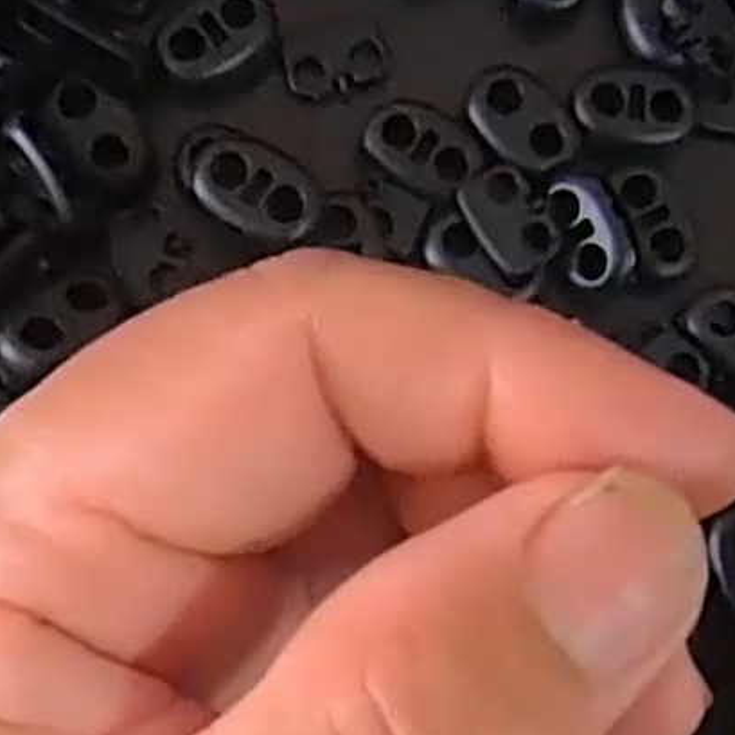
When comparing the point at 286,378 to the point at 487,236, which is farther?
the point at 487,236

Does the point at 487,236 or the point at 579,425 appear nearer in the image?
the point at 579,425

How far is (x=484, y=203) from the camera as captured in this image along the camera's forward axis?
19.4 cm

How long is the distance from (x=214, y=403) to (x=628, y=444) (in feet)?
0.113

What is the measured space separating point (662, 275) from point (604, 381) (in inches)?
4.26

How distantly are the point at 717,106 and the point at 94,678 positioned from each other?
15.6 cm

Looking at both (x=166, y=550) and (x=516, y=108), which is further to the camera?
(x=516, y=108)

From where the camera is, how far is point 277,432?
9.7cm

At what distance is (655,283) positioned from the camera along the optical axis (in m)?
0.202

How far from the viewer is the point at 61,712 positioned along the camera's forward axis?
0.307 ft

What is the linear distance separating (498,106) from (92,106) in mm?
67

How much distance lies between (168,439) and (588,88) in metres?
0.132

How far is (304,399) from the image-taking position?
3.84 inches

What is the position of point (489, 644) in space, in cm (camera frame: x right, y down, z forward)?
(0.9, 2.1, 8.8)

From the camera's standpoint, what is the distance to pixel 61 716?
0.094 m

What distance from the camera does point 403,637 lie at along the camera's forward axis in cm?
8.7

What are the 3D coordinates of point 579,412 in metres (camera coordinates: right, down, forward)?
(0.018, 0.004, 0.098)

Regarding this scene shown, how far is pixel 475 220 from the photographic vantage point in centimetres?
19.4

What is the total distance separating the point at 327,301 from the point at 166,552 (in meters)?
0.024

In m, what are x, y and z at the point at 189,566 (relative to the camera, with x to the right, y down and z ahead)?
(-0.015, 0.016, 0.098)

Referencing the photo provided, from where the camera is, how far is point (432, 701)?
0.085 meters
